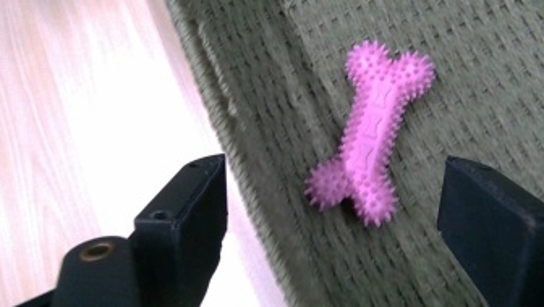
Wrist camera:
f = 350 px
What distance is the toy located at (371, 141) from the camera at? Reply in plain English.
Approximately 216 mm.
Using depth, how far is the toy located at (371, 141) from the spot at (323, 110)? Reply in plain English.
Somewhere around 52 mm.
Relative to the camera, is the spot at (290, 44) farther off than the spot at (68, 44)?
No
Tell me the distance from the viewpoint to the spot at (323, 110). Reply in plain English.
Close to 255 mm.
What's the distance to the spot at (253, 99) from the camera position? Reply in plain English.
It's 267 mm away.
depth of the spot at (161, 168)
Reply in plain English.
Approximately 277 mm.
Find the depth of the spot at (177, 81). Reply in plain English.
The camera is 288 mm from the spot at (177, 81).
